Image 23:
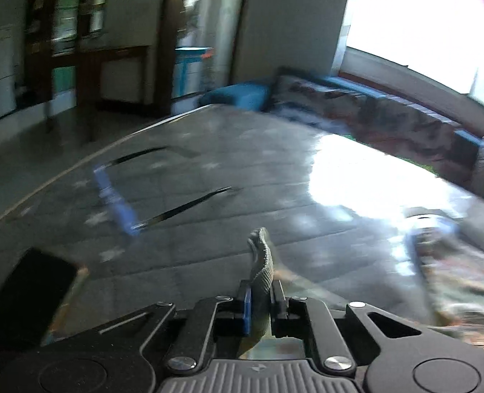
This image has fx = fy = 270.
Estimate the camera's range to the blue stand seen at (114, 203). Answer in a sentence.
The blue stand seen at (114, 203) lies at roughly 28.8 cm from the camera.
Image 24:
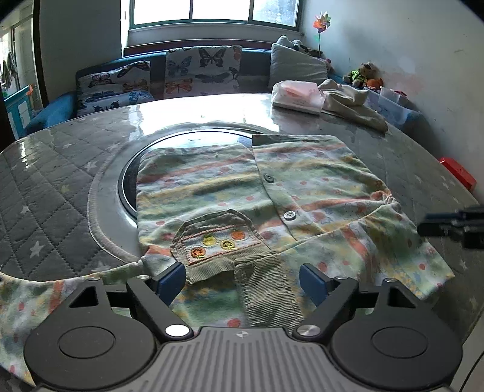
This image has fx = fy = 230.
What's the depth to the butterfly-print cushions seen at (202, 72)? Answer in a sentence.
Seen from the camera, the butterfly-print cushions seen at (202, 72) lie at a depth of 148.5 cm.
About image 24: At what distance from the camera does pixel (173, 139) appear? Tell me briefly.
From the lens, pixel (173, 139) is about 35.2 cm away.
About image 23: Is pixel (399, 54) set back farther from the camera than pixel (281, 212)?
yep
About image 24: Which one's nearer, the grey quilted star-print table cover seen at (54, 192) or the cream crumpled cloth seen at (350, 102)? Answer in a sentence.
Comparing how far the grey quilted star-print table cover seen at (54, 192) and the cream crumpled cloth seen at (350, 102) are from the camera, the nearer is the grey quilted star-print table cover.
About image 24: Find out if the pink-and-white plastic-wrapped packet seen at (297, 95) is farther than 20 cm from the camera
yep
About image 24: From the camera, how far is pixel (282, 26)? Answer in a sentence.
From the look of it, pixel (282, 26) is 209.3 cm from the camera.
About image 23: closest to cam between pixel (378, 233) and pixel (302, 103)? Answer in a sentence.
Between pixel (378, 233) and pixel (302, 103), the one more in the foreground is pixel (378, 233).
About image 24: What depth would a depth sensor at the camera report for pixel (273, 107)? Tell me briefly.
Pixel (273, 107) is at a depth of 49.6 cm.
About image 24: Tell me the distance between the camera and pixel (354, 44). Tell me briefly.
Pixel (354, 44) sits 154.3 cm from the camera.
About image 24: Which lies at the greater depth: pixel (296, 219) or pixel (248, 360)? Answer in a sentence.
Comparing pixel (248, 360) and pixel (296, 219), the more distant object is pixel (296, 219).
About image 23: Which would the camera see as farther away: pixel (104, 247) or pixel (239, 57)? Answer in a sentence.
When pixel (104, 247) and pixel (239, 57) are compared by camera distance, the farther is pixel (239, 57).
